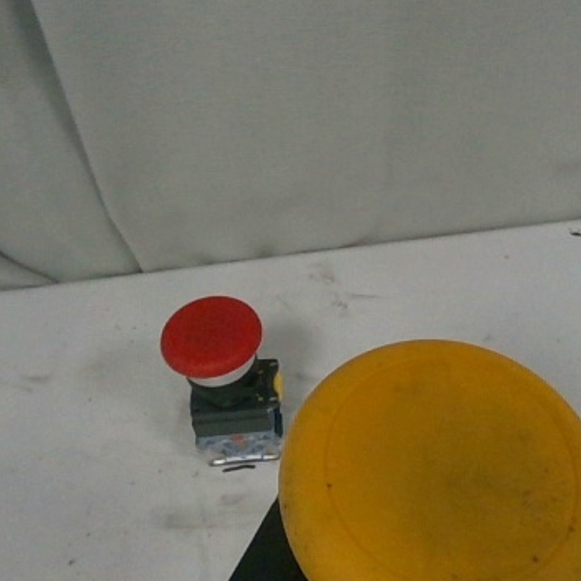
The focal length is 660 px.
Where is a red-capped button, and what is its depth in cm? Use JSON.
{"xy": [211, 336], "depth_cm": 24.4}
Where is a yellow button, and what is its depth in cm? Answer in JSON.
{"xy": [446, 494], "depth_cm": 6.9}
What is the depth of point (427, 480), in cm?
7.0
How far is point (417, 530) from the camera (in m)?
0.07
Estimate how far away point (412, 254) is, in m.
0.37
